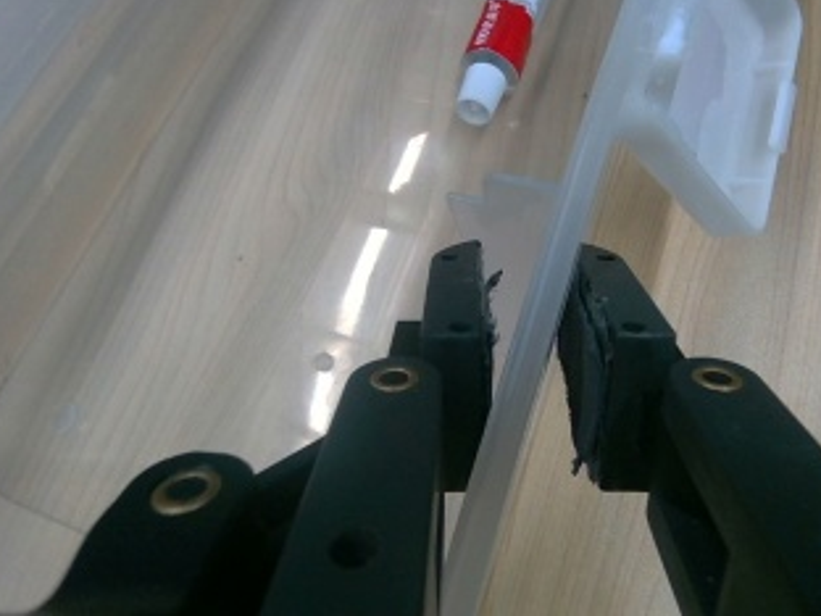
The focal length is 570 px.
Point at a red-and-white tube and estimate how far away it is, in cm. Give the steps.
Location: (496, 59)
Endpoints: (469, 39), (523, 59)
Size in pixels = sqrt((523 - 469)**2 + (59 - 39)**2) = 58 px
True size ~ 2.0 cm
Distance = focal length * true size / size in pixels = 570 * 2.0 / 58 = 19.7 cm
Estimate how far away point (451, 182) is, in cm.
20.3
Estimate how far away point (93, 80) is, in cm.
24.1
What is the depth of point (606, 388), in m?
0.079
